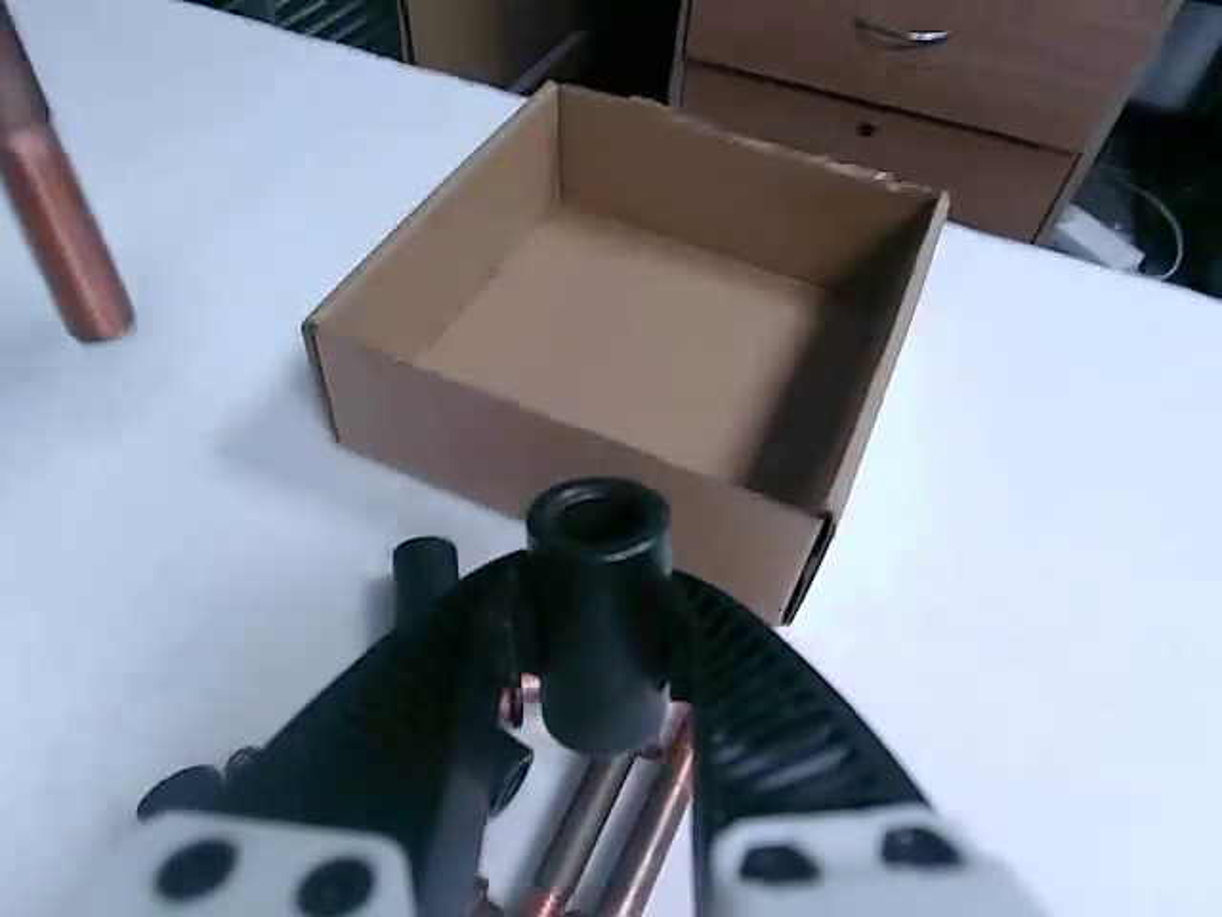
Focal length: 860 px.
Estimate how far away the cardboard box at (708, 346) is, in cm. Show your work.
Real size ≈ 15.7 cm
Opposite edges: (402, 222), (874, 414)
Size in the image = √((874 - 402)² + (414 - 222)²) = 510 px
Distance from the camera = focal length × real size / size in the image = 860 × 15.7 / 510 = 26.5 cm
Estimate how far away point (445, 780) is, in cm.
8.8
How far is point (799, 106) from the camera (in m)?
1.116
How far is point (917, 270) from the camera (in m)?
0.273
